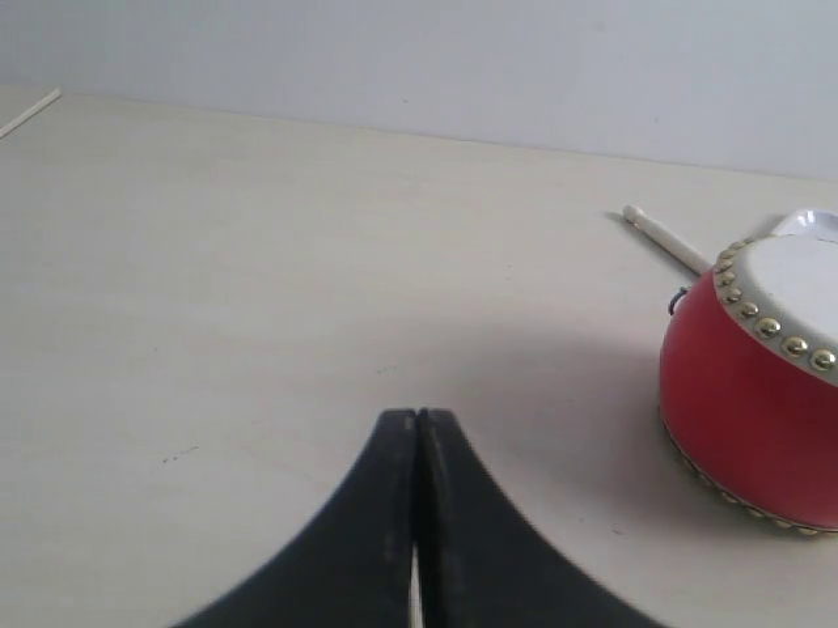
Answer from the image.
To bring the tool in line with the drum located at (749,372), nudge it right.
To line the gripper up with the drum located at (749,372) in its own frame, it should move 5.7 inches right and 2.6 inches down.
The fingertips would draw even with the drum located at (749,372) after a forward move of 6.1 inches.
